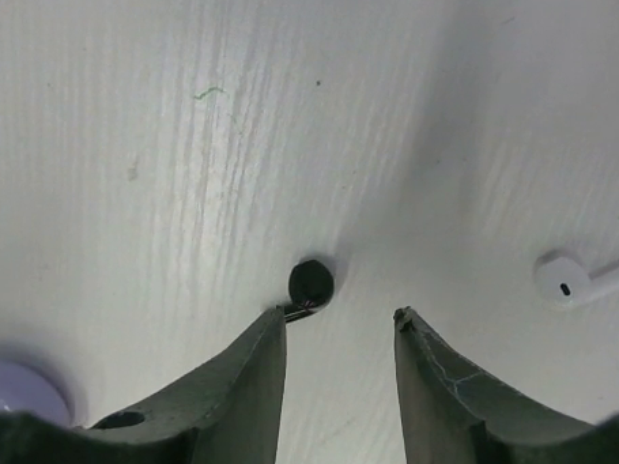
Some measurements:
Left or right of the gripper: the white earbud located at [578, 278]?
Right.

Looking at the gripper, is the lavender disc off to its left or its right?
Left.

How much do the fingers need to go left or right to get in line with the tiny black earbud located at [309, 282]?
Left by 1.0 cm.

